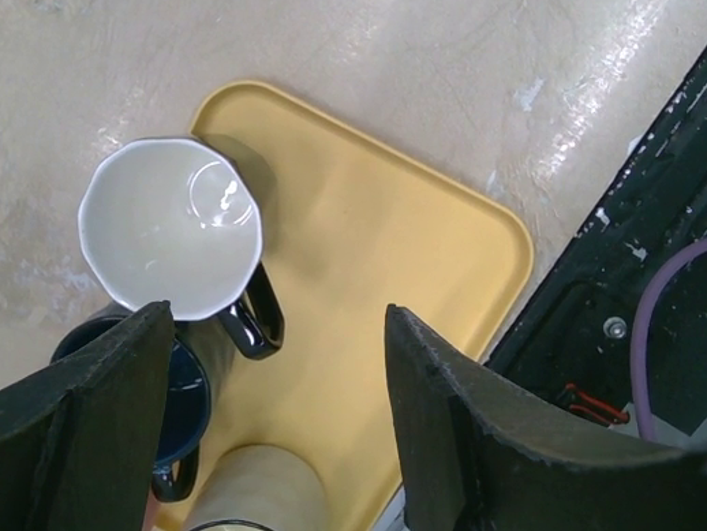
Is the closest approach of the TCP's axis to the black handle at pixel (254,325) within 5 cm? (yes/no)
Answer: no
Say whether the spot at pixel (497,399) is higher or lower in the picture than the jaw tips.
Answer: In the picture, the spot at pixel (497,399) appears lower than the jaw tips.
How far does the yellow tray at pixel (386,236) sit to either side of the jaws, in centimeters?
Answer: 5.6 cm to the right.
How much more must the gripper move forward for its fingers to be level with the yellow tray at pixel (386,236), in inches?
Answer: Approximately 6.0 in.
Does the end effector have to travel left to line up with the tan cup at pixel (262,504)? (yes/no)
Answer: yes
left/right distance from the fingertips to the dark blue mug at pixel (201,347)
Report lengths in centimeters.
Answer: It's 4.8 cm to the left.
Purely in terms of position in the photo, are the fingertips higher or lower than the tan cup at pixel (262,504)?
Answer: In the photo, the fingertips appear higher than the tan cup at pixel (262,504).
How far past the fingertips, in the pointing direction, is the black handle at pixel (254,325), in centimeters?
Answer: 6.8 cm forward.
